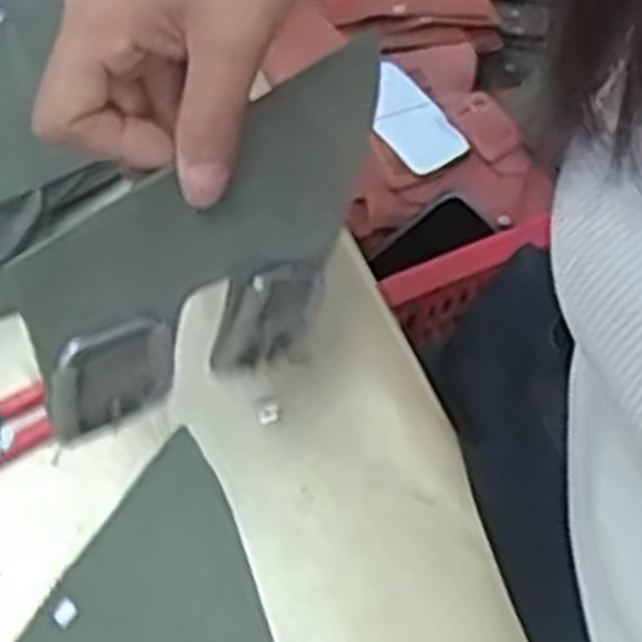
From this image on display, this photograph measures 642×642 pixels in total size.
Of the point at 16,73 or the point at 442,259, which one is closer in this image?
the point at 16,73

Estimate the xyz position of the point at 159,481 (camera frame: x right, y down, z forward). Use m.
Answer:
(-0.065, 0.063, 0.454)

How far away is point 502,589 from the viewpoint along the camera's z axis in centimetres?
44.4

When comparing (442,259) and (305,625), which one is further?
(442,259)

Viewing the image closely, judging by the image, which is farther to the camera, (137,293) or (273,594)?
(273,594)

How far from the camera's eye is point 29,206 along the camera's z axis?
47.9 centimetres

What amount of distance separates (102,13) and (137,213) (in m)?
0.066

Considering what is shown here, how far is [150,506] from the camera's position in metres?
0.450

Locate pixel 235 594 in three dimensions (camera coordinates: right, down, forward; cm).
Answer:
(-3.4, 10.4, 44.5)

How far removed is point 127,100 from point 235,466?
0.562ft

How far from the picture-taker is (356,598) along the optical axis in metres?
0.443

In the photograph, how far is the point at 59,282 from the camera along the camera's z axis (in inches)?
13.84

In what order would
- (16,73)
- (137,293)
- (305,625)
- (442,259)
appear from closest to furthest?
(137,293) < (305,625) < (16,73) < (442,259)

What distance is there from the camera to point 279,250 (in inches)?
15.63

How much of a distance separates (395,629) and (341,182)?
171 mm

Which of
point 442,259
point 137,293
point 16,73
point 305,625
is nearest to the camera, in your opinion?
point 137,293

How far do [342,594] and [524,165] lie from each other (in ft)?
1.438

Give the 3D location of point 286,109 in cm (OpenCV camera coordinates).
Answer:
(-1.2, -7.3, 37.5)

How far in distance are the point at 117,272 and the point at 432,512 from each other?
17.4 cm

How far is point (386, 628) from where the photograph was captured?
0.439 meters

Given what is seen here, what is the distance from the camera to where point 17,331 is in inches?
18.77

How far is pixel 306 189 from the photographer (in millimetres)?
390

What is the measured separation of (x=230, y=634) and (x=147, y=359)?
127 millimetres
